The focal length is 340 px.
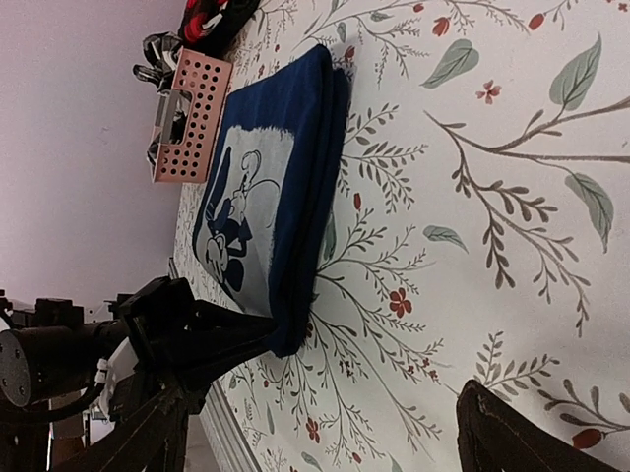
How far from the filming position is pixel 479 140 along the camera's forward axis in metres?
0.12

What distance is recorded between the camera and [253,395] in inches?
11.54

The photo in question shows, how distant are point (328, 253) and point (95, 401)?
16.9 centimetres

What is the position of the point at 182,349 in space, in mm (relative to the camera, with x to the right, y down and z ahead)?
(-88, 76, 200)

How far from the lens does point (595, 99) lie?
0.08 metres

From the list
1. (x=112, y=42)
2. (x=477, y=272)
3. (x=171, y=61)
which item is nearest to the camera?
(x=477, y=272)

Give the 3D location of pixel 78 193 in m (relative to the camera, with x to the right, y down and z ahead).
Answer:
(-0.543, -0.094, 0.628)

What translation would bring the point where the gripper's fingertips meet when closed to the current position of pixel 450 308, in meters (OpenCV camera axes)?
(0.053, -0.022, 0.035)

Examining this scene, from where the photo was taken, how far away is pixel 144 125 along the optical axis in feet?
2.19

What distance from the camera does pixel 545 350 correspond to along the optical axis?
0.299 feet

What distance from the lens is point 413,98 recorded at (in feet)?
0.50

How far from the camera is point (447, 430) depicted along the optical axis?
0.393ft

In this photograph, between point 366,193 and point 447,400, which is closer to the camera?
point 447,400

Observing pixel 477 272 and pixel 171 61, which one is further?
pixel 171 61

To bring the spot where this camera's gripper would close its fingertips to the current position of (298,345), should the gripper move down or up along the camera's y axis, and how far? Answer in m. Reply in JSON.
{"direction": "down", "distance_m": 0.025}

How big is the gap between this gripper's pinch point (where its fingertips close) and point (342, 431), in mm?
109

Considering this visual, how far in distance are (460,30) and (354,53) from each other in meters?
0.08

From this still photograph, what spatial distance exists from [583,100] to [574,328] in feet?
0.25

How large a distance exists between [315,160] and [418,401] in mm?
148

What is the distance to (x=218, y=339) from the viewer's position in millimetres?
210

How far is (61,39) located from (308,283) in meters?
0.78

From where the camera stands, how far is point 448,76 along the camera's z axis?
0.13 metres

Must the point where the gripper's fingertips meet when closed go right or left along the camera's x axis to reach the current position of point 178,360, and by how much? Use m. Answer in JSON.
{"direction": "left", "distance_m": 0.093}

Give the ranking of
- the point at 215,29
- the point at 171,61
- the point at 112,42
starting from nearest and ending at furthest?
the point at 215,29
the point at 171,61
the point at 112,42

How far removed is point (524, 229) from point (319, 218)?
129 mm

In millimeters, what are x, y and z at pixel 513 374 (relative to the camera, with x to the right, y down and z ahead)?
(71, 51, 100)

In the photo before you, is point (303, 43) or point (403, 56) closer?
point (403, 56)
